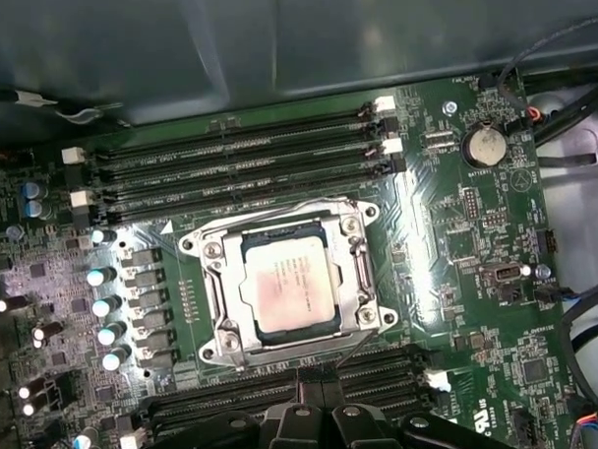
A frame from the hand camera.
> What is the depth value of the cpu at pixel (286, 287)? Tell me briefly.
The cpu at pixel (286, 287) appears at a camera distance of 19.1 centimetres.
> What is the depth value of the cover at pixel (349, 276)? Tell me briefly.
The cover at pixel (349, 276) appears at a camera distance of 19.5 centimetres.
> Is the point at (594, 111) farther from the camera than the point at (594, 401)? (Y/N)
Y
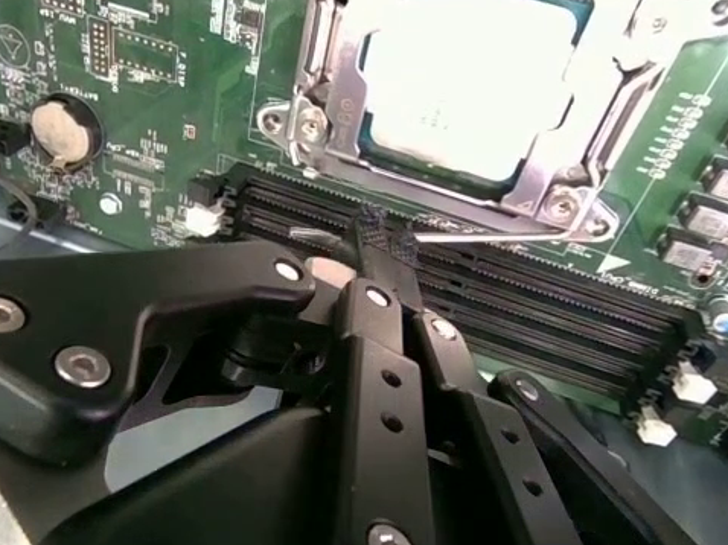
> What is the depth value of the thin locking lever at pixel (512, 236)? Tell me briefly.
The thin locking lever at pixel (512, 236) appears at a camera distance of 17.3 centimetres.
> What is the depth value of the point at (198, 125)? Tell me briefly.
The point at (198, 125) appears at a camera distance of 17.8 centimetres.
> Is the point at (188, 404) farther from the camera than the lowered cpu cover at pixel (611, 86)? (Y/N)
N
